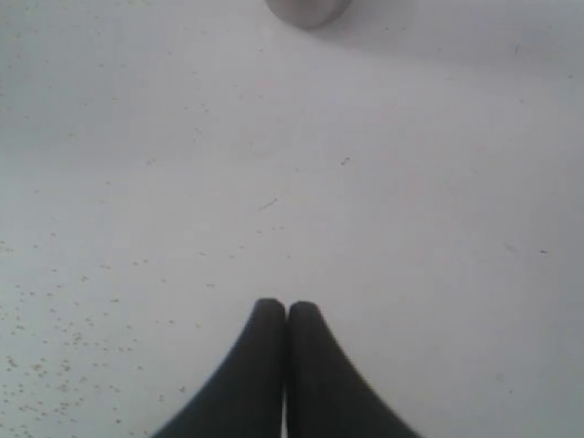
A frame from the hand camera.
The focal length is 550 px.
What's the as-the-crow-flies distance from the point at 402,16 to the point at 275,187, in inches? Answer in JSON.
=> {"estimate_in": 6.8}
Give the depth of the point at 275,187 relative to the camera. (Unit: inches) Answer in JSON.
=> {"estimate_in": 14.7}
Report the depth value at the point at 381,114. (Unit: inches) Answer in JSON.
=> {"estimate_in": 15.5}
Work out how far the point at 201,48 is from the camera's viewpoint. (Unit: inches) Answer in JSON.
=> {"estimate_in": 16.0}
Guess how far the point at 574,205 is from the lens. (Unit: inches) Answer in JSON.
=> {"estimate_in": 14.6}
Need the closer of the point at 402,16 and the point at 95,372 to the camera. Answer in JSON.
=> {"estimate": "point at 95,372"}
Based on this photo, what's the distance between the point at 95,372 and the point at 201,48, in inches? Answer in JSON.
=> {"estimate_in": 9.3}
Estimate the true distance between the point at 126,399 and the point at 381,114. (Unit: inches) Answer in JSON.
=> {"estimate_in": 9.9}
